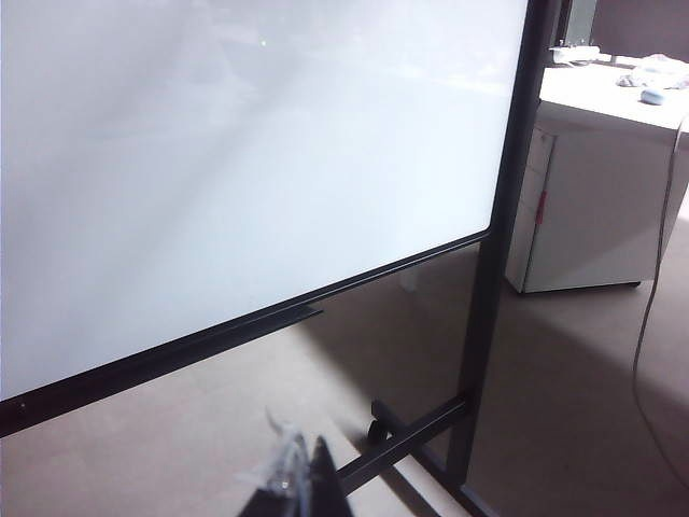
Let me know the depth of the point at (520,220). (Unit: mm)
about 1686 millimeters
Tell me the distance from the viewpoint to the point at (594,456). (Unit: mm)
about 1165 millimeters
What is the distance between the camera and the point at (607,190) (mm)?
about 1576 millimeters
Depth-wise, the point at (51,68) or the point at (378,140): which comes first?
the point at (51,68)
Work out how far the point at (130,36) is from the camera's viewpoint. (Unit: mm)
about 343 millimeters
